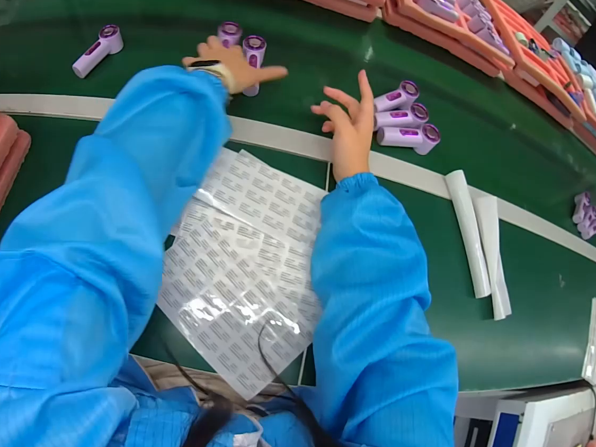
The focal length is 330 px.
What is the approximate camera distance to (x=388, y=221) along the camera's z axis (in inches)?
14.95

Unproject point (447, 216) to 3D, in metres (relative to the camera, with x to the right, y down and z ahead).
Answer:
(0.238, -0.014, 0.480)

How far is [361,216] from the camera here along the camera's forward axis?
0.352 metres

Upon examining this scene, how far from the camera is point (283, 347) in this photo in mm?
358

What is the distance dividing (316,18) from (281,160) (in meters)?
0.392

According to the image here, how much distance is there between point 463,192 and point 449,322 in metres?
0.198

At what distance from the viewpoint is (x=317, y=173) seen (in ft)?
1.463

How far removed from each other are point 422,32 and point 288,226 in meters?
0.570

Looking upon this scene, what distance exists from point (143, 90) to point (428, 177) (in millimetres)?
422

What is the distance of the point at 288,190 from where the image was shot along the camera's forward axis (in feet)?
1.348

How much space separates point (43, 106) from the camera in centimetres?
36.9

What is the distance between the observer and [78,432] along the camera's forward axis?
116mm

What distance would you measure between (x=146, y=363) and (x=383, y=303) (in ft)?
1.157

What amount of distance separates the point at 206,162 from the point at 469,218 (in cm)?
38.9

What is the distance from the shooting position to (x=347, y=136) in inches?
15.14

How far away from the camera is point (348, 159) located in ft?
1.277

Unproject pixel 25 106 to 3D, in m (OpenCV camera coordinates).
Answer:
(-0.419, -0.198, 0.357)

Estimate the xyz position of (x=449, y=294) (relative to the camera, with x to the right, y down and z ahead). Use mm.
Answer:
(230, 101, 443)
